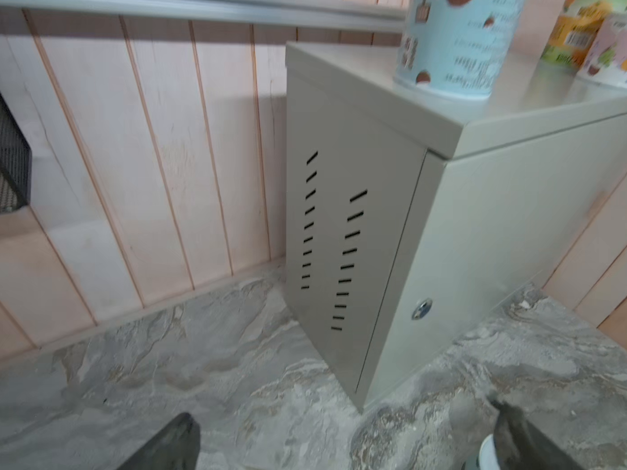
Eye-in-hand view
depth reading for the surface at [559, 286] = 60.5 cm
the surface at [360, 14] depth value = 44.0 cm
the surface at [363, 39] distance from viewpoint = 49.9 cm
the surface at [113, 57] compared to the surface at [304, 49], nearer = the surface at [304, 49]
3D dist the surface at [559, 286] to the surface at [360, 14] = 63.8 cm
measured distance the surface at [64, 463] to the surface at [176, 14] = 45.7 cm
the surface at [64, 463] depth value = 33.9 cm
